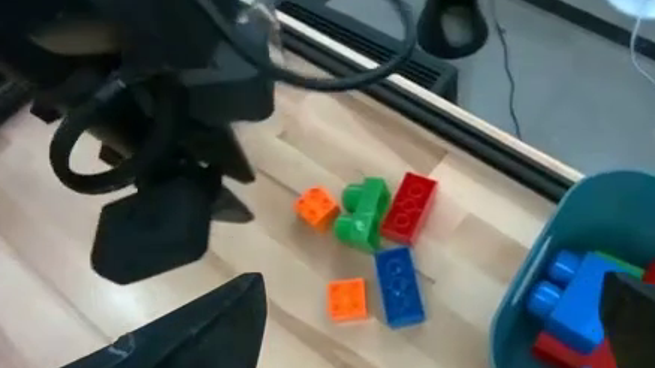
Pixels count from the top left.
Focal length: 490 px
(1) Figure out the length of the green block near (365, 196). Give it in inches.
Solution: about 2.5 in
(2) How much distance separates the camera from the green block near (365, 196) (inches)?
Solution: about 17.4 in
